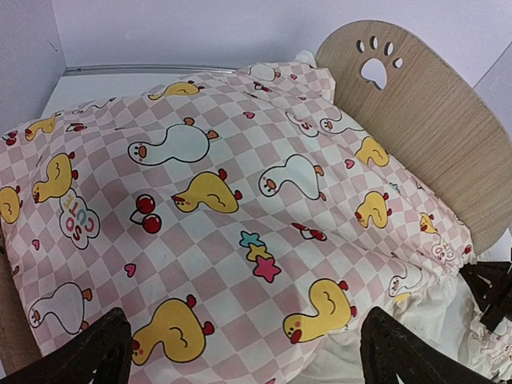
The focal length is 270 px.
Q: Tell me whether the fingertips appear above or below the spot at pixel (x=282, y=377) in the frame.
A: above
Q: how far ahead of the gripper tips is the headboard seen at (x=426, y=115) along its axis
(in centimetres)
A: 23.1
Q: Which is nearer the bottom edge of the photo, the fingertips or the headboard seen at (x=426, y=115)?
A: the fingertips
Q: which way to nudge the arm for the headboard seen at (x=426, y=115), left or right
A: right
